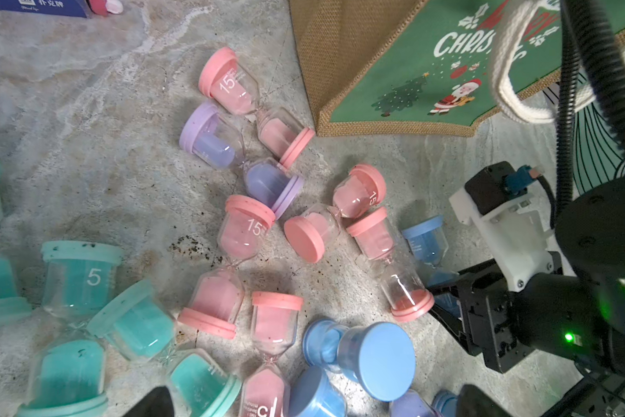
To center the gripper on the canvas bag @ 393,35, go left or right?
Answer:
right
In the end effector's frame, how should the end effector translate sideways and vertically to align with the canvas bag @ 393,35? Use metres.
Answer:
right 0.055 metres, then up 0.113 metres
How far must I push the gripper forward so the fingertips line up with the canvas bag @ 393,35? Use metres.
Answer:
roughly 0.166 metres
